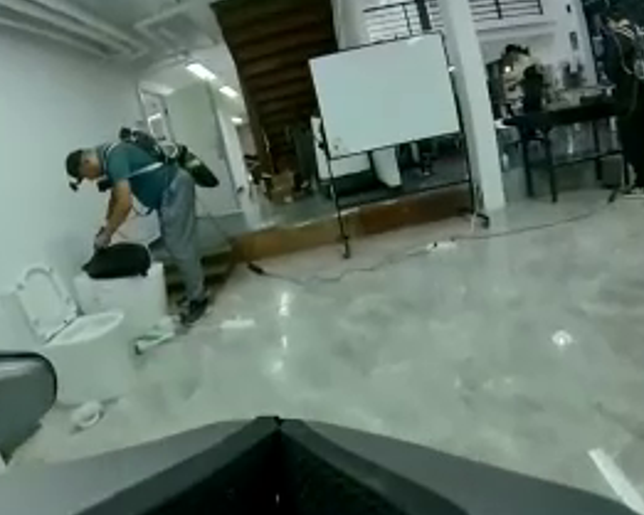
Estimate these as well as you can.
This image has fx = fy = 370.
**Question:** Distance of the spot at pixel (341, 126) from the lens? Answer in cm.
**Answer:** 292.6 centimeters

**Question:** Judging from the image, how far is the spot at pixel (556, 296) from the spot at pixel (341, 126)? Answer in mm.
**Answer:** 2008 millimeters

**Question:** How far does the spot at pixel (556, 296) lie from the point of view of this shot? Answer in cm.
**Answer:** 173.9 centimeters

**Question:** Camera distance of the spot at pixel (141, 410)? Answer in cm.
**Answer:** 155.8 centimeters

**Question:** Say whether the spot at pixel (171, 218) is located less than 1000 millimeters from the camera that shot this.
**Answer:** No

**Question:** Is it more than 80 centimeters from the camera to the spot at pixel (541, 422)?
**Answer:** Yes

